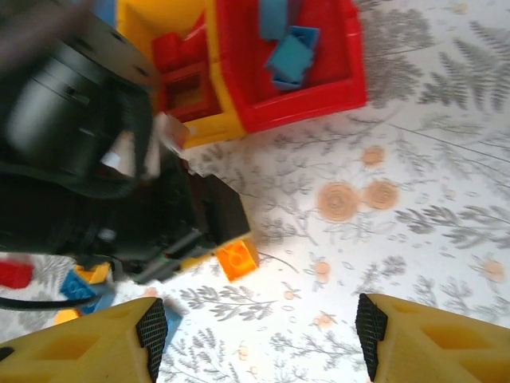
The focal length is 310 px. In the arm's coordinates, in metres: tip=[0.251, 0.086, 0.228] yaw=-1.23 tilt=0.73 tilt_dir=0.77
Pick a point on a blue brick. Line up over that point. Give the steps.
Blue brick: at (276, 13)
Going straight down, the gripper lands at: (339, 274)
Offset right in the image ≈ -0.041 m
Offset up in the image ≈ 0.264 m
Image right, in the arm's axes = (cos(yaw), sin(yaw)) = (cos(-1.23), sin(-1.23)) = (0.334, -0.942)
Image up, in the arm's axes = (-sin(yaw), cos(yaw)) = (0.942, 0.334)
Move = offset right * image right + offset up * image up = -0.041 * (0.334, -0.942) + 0.264 * (0.942, 0.334) = (0.235, 0.127) m
New position = tip + move = (0.251, 0.086) + (0.235, 0.127) = (0.486, 0.213) m
Distance to move = sqrt(0.235^2 + 0.127^2) = 0.267 m
Already lined up (within 0.02 m)? 0.267 >= 0.02, so no
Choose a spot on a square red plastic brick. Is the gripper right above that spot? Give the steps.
Square red plastic brick: at (188, 99)
Going straight down, the gripper lands at: (339, 274)
Offset right in the image ≈ -0.161 m
Offset up in the image ≈ 0.202 m
Image right, in the arm's axes = (cos(yaw), sin(yaw)) = (cos(-1.23), sin(-1.23)) = (0.334, -0.942)
Image up, in the arm's axes = (-sin(yaw), cos(yaw)) = (0.942, 0.334)
Move = offset right * image right + offset up * image up = -0.161 * (0.334, -0.942) + 0.202 * (0.942, 0.334) = (0.137, 0.219) m
New position = tip + move = (0.251, 0.086) + (0.137, 0.219) = (0.388, 0.305) m
Distance to move = sqrt(0.137^2 + 0.219^2) = 0.258 m
Lined up (within 0.02 m)? 0.258 >= 0.02, so no
